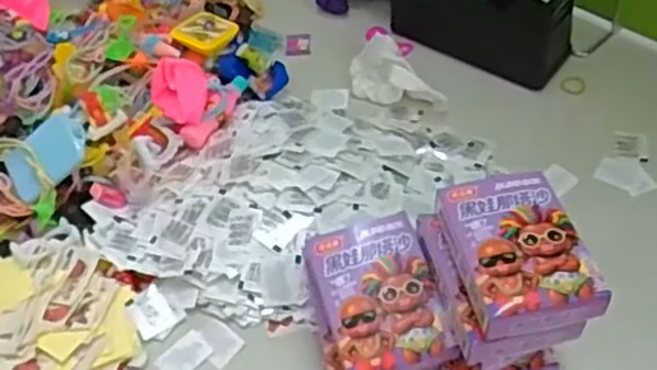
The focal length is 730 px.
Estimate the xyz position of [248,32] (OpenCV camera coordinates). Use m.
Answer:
(-0.072, -0.138, 0.657)

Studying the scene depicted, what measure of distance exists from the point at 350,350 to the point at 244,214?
0.446ft

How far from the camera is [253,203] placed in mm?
508

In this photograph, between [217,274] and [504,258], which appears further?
[217,274]

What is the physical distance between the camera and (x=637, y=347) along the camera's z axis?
1.490 ft

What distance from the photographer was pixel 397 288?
1.403 ft

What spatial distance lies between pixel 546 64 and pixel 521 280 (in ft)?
0.886

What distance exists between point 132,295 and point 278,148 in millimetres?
146

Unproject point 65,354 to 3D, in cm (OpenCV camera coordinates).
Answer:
(-16.4, 10.5, 45.9)

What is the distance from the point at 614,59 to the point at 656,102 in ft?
0.197

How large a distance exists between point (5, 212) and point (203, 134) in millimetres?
155

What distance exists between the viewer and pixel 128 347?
1.536 ft

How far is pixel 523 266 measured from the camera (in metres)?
0.385

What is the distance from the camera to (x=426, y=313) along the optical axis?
0.421 m

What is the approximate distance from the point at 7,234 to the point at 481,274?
345 mm

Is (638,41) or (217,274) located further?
(638,41)

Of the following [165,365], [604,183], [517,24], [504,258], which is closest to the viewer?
[504,258]

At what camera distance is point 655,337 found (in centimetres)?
45.6

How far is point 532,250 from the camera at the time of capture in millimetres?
392

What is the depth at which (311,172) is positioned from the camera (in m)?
0.516

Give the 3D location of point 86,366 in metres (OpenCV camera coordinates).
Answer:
(-0.151, 0.113, 0.458)

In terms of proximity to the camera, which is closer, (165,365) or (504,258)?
(504,258)

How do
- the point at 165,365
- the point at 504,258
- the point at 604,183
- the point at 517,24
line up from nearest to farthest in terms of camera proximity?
the point at 504,258
the point at 165,365
the point at 604,183
the point at 517,24
